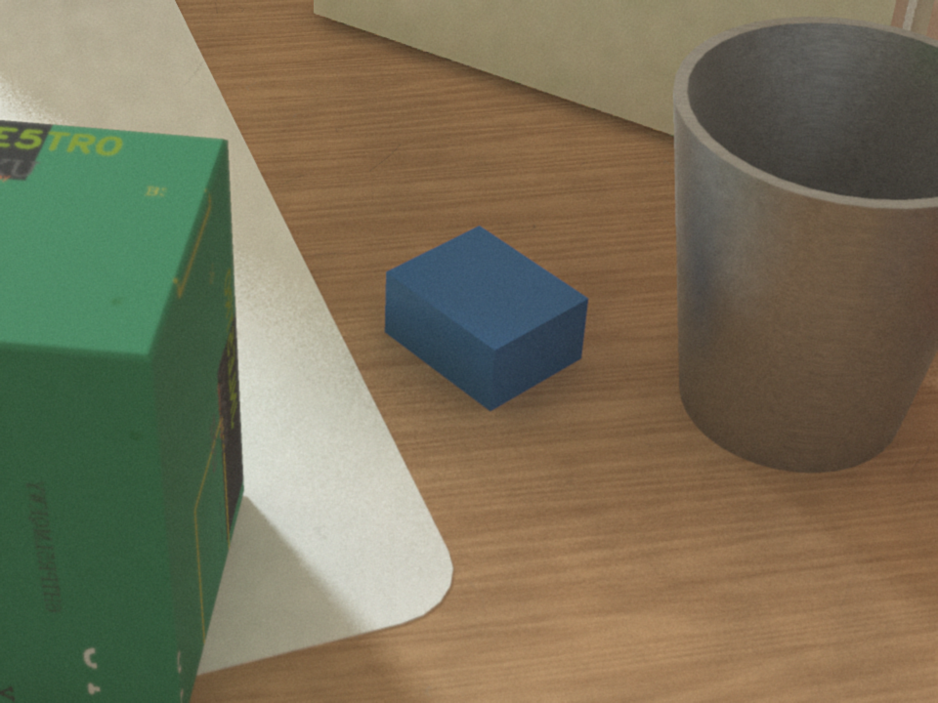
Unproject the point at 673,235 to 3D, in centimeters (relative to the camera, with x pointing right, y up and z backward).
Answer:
(5.7, 3.2, -48.9)

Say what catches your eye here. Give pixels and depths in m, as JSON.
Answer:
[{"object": "cup", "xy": [796, 263], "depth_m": 0.369}]

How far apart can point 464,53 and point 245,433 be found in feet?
0.592

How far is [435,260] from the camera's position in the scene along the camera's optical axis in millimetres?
442

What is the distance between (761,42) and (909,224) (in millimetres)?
74

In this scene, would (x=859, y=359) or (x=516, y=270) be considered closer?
(x=859, y=359)

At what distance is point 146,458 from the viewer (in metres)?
0.302

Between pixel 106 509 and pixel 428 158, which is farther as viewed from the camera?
pixel 428 158

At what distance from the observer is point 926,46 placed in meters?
0.407

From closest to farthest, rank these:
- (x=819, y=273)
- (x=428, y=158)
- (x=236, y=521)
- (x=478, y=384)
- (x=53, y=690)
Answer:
(x=53, y=690) → (x=819, y=273) → (x=236, y=521) → (x=478, y=384) → (x=428, y=158)

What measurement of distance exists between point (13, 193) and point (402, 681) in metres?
0.126

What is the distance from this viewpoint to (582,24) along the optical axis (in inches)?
20.43

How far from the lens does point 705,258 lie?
0.388 meters

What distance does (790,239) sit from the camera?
365 mm

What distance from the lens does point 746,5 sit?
487 millimetres

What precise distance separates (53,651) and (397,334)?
0.139 m

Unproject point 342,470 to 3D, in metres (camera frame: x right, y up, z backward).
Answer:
(-0.030, -0.028, -0.409)

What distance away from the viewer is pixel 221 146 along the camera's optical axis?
0.337 meters
